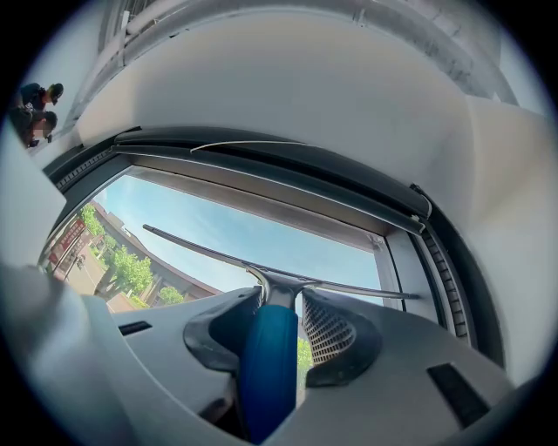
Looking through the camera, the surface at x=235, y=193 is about 276 mm away.
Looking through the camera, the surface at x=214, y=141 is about 170 mm away.
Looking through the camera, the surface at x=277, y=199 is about 252 mm away.
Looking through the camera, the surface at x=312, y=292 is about 93 mm away.
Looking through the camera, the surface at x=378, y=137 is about 196 mm away.
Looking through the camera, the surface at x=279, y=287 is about 106 mm away.
